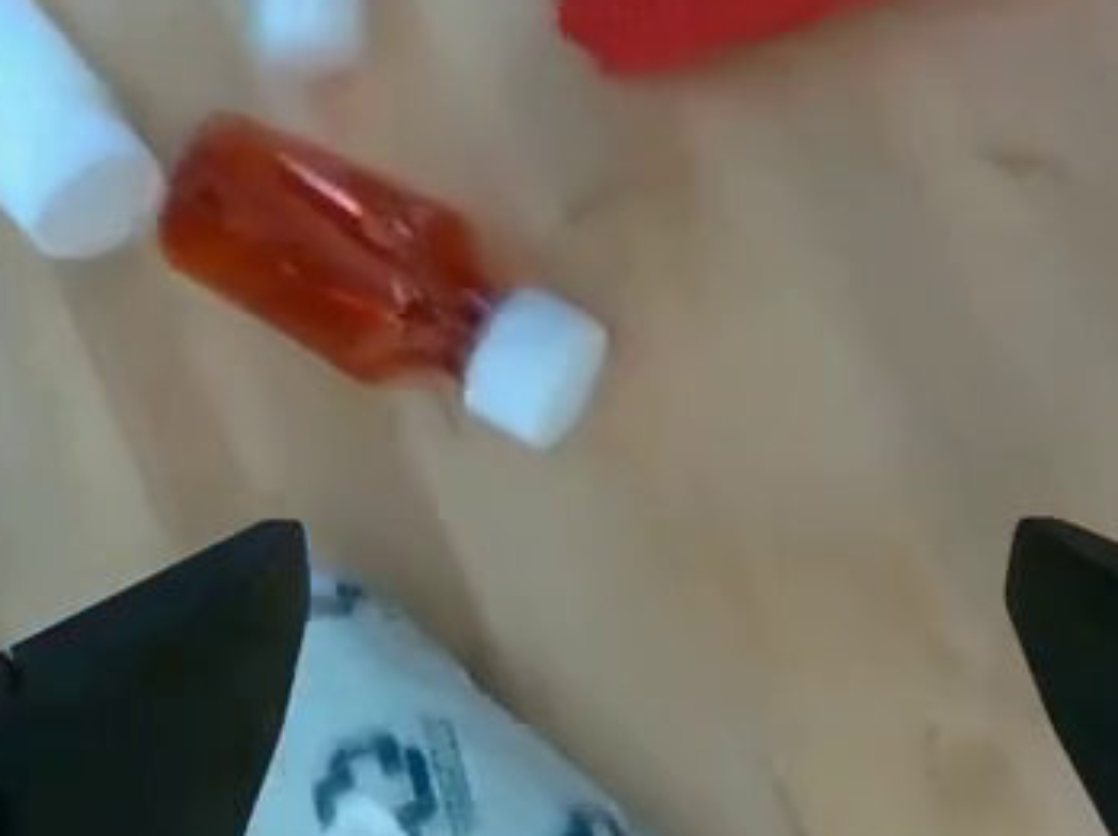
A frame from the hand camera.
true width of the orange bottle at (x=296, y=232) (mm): 40
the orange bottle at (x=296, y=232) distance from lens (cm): 22.2
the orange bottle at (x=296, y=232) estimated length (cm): 10.4
